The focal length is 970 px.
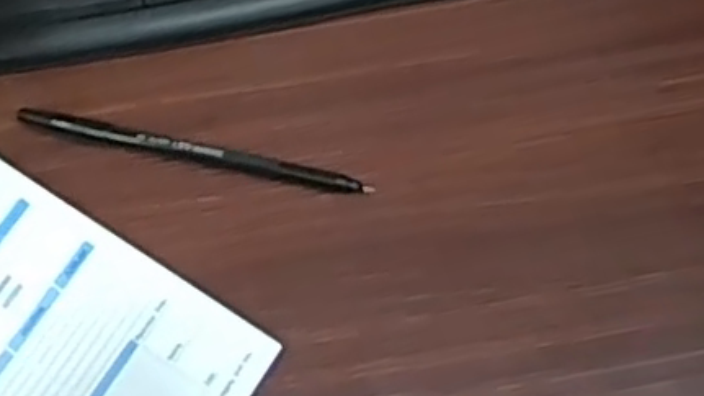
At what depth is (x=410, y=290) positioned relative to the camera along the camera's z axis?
1.317 ft

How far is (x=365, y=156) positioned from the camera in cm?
41.9

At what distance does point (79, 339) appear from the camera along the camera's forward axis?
368 millimetres

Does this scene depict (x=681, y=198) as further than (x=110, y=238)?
Yes

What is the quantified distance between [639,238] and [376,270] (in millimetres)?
110

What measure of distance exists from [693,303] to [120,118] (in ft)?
0.795

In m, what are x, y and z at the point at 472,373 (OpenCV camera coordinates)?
(0.045, 0.068, 0.396)

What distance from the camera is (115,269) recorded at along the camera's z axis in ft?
1.243

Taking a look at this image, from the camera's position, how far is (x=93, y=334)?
370 mm

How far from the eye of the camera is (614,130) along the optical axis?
0.444m

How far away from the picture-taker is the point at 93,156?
397mm

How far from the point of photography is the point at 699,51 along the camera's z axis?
0.465 meters

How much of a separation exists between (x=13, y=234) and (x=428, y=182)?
0.173m

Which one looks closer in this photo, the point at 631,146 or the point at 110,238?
the point at 110,238

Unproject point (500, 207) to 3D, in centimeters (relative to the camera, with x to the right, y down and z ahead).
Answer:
(5.9, 0.4, 42.4)

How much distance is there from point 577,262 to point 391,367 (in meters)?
0.091

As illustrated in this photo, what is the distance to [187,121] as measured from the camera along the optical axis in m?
0.409

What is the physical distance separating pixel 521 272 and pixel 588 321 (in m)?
0.031

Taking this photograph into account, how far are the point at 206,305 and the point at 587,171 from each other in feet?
0.561

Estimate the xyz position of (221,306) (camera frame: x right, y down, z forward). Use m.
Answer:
(-0.052, 0.043, 0.380)
